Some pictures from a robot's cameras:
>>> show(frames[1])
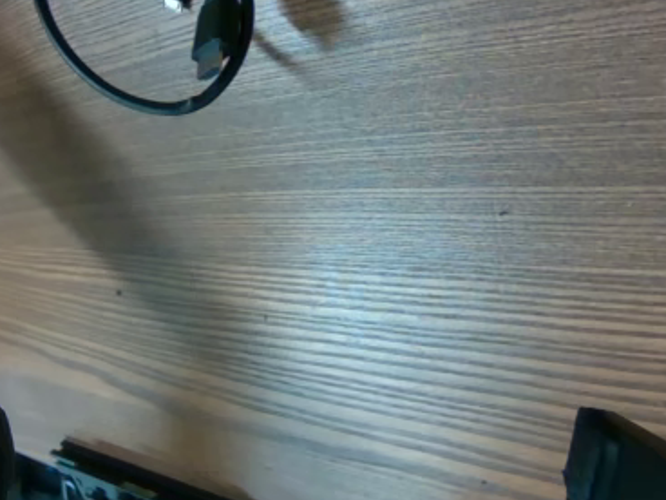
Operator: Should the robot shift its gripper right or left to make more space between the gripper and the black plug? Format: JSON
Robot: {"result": "right"}
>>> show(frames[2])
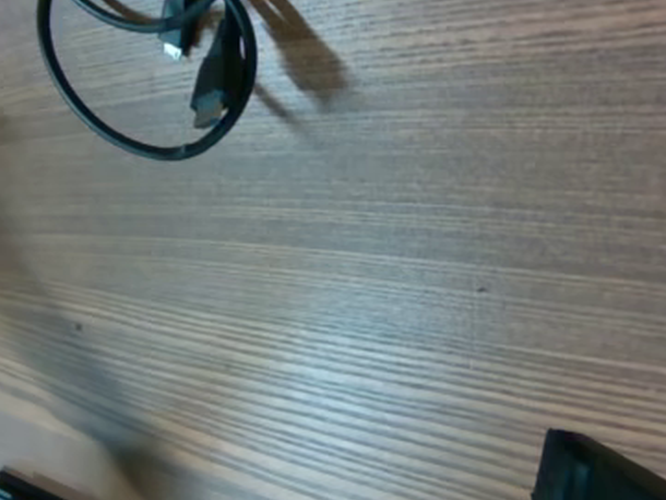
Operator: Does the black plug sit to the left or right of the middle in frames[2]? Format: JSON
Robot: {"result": "left"}
